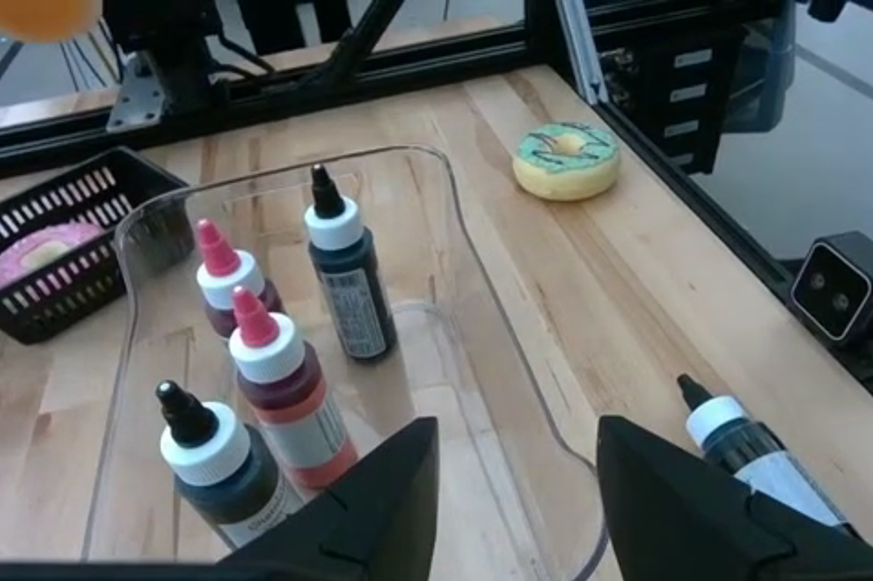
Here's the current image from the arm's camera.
How far must the arm move sideways so the gripper is aligned with the white cap @ <205, 463> (m)? A rough figure will do. Digits only. Use signs: + is right.
Answer: -0.10
Looking through the gripper camera, what's the vertical distance between the gripper's aim line and the white cap @ <205, 463> (m)? A rough figure will do. Digits only. Use signs: + is up.
Answer: -0.06
From the hand camera, give the dark bottle @ <738, 441>'s vertical offset from the gripper centerline. Use m. A rough figure will do. Digits only. Use signs: + is up.
Answer: -0.08
Give the end-effector-frame move to the donut @ <567, 158>, all three parts. Use m. A rough figure will do. Digits only. Use signs: + is right and up and forward.
Answer: 0.06, 0.03, 0.37
How far away along the pointing direction is the white cap @ <205, 463> from the gripper fingertips (m)? A rough figure will do. Digits only.
Answer: 0.08
Which way is the dark bottle @ <738, 441> from the fingertips, left or right, and how far (m)? A rough figure will do. Digits only. Use signs: + is right.
Answer: 0.11
